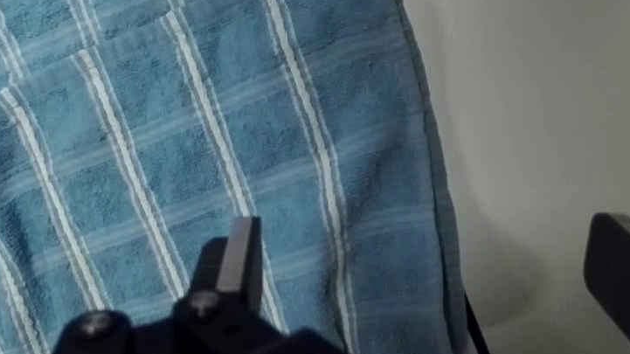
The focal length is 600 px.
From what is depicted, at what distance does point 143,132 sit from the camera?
346mm

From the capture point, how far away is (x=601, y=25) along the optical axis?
11.55 inches

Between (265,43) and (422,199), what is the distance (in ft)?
0.39

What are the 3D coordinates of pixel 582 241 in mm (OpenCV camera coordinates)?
(142, 34, 321)

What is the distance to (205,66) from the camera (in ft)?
1.08

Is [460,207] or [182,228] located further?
[182,228]

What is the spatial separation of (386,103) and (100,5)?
0.565 feet

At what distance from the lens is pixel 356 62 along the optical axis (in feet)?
1.03

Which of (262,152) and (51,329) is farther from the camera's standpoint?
(51,329)

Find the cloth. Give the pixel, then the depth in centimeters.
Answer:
[129, 112], 34.6 centimeters

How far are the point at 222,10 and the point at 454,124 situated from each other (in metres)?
0.14

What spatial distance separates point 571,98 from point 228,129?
18.2cm

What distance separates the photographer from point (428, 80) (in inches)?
12.43

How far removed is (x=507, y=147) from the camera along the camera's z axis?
316 mm

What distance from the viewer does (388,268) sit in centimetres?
33.3

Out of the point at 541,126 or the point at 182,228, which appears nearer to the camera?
the point at 541,126

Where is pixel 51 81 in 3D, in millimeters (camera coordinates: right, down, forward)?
(-156, -57, 350)

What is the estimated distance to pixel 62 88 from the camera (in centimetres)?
35.1
